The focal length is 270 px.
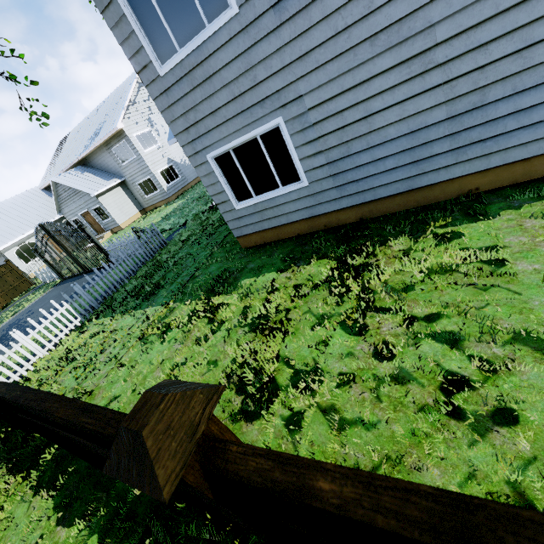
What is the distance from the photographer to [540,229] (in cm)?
361

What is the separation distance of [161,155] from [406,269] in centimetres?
2415

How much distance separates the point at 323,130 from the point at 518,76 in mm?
2746

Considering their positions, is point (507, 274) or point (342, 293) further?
point (342, 293)

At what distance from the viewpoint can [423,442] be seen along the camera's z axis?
2361 mm

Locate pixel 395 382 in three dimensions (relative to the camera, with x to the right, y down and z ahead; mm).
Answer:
(1312, 1167, 2885)

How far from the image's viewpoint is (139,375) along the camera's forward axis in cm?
489

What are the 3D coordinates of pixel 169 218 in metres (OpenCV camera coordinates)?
(-6.48, -3.36, 17.22)

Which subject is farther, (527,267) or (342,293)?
(342,293)

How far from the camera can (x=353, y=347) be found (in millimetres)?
3469

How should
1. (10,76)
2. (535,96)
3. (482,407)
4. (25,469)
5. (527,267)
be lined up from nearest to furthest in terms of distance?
1. (482,407)
2. (527,267)
3. (535,96)
4. (25,469)
5. (10,76)

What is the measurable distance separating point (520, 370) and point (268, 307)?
3353 millimetres

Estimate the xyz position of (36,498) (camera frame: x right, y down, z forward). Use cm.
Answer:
(-327, 314, 377)

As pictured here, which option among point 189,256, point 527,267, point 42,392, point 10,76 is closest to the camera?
point 42,392

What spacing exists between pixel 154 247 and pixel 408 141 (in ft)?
37.1

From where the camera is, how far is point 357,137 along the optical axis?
488cm

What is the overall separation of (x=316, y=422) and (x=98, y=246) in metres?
15.0

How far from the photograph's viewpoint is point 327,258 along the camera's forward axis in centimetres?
536

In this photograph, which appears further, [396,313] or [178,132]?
[178,132]

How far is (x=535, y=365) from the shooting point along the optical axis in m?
2.45

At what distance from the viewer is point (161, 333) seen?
5.96 m

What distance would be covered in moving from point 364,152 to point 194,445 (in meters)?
5.34

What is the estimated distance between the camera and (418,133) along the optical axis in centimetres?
453
